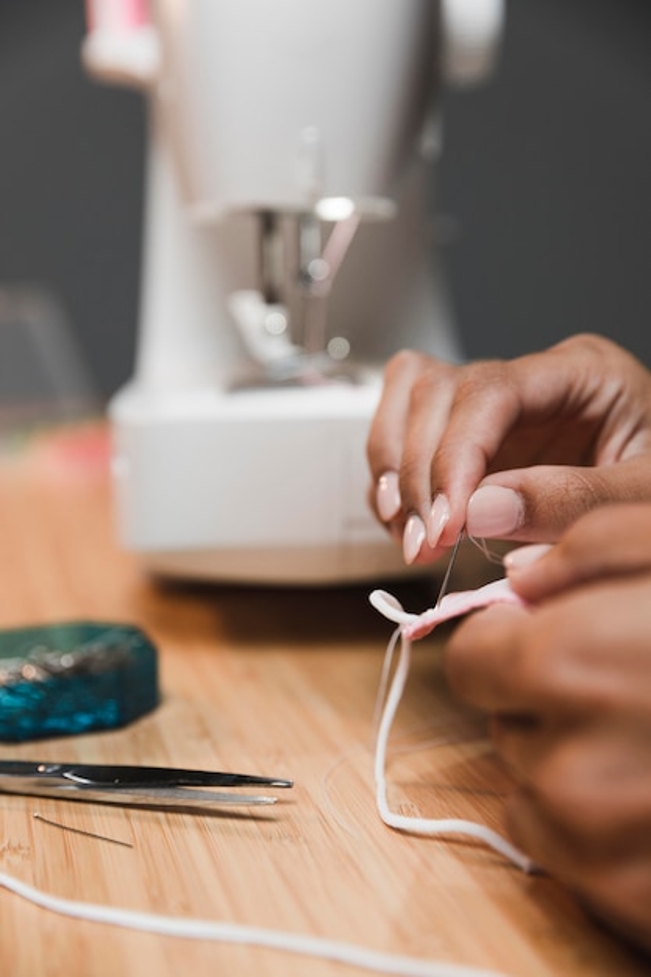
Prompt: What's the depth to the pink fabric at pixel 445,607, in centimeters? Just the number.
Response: 66.1

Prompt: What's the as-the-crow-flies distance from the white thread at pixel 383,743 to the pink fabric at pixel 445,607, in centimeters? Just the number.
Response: 7.6

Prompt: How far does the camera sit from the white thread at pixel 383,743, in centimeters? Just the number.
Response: 70.7

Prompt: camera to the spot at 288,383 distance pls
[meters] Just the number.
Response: 0.947

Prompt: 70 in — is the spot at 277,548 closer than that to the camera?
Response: yes

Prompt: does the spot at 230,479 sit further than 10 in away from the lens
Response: yes

